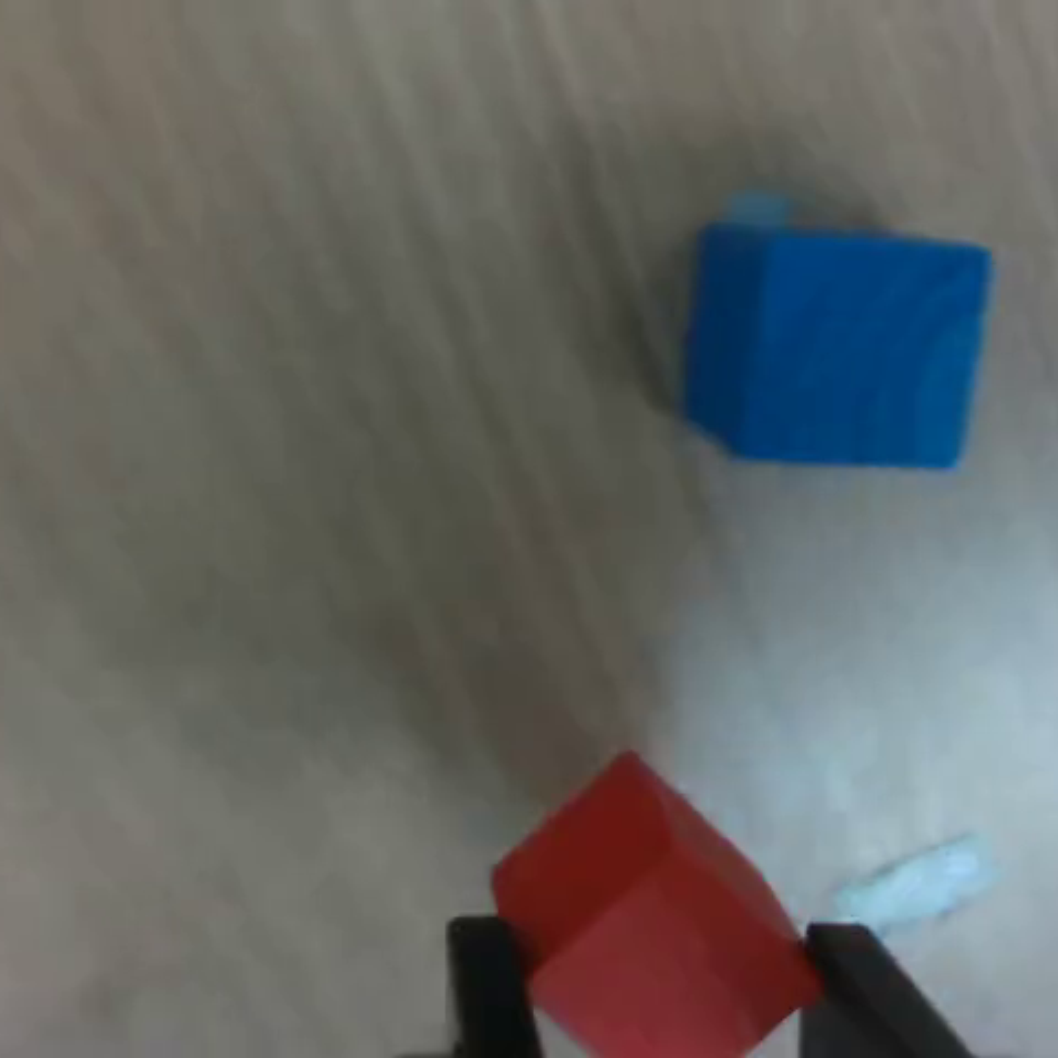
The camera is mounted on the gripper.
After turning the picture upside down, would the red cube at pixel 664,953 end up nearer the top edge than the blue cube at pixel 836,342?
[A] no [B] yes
[B] yes
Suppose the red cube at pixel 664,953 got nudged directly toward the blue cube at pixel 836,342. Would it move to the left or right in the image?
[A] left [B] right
[B] right
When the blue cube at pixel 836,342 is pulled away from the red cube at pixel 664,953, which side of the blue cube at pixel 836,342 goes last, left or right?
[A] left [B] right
[A] left
